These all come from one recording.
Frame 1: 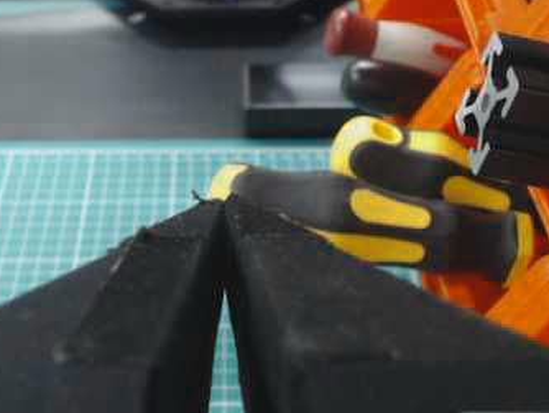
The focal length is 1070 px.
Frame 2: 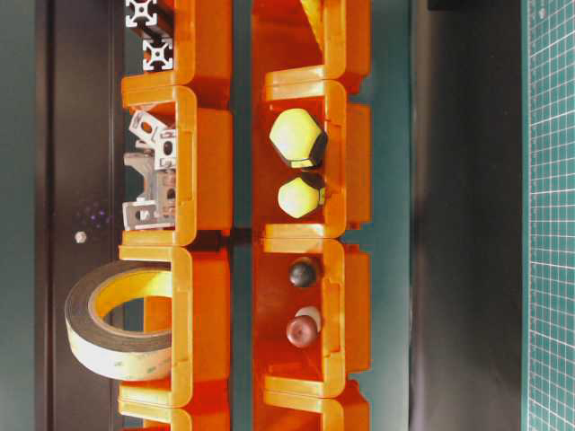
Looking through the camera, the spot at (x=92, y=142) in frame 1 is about 59.7 centimetres away.
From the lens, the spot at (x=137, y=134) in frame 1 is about 60.4 centimetres away.
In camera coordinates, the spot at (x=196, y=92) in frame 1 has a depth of 63.6 centimetres.
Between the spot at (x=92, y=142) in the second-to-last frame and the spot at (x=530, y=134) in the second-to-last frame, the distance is 42.3 centimetres.
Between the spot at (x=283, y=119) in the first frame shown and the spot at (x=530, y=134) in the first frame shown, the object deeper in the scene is the spot at (x=283, y=119) in the first frame shown.
